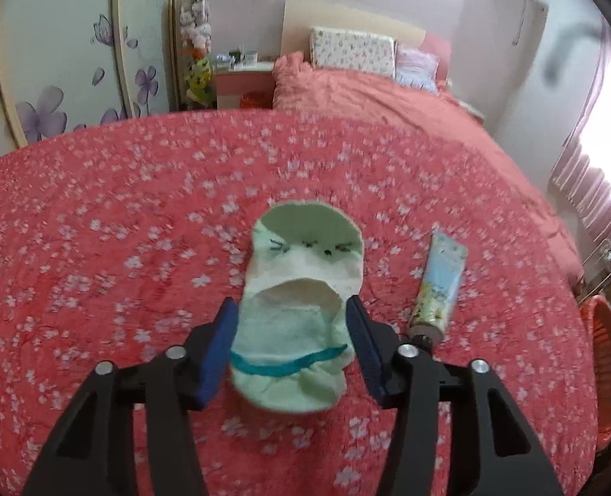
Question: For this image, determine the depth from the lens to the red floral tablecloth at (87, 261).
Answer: The depth is 13.8 centimeters.

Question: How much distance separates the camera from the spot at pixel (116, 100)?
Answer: 92.7 centimeters or so.

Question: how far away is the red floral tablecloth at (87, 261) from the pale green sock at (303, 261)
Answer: About 16.0 centimeters.

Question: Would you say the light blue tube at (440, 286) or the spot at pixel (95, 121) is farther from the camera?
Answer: The more distant is the spot at pixel (95, 121).

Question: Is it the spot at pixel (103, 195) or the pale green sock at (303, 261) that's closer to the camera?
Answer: The pale green sock at (303, 261) is closest.

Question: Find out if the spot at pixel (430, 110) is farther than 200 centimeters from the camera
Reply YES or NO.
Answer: NO

